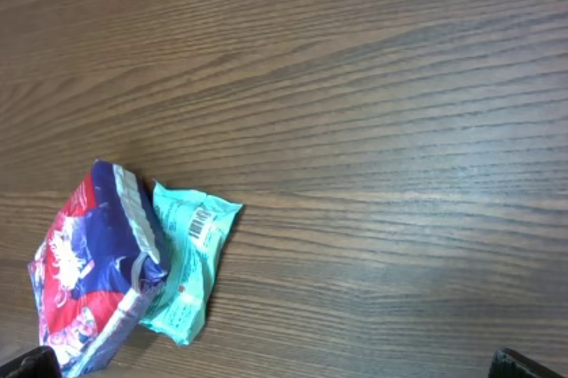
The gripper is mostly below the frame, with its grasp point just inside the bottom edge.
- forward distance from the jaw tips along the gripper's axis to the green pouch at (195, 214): 0.254 m
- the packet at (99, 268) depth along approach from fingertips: 0.203 m
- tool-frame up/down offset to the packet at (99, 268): Down 0.102 m
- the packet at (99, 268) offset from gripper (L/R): Left 0.128 m
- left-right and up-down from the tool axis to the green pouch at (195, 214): Left 0.063 m, then down 0.082 m
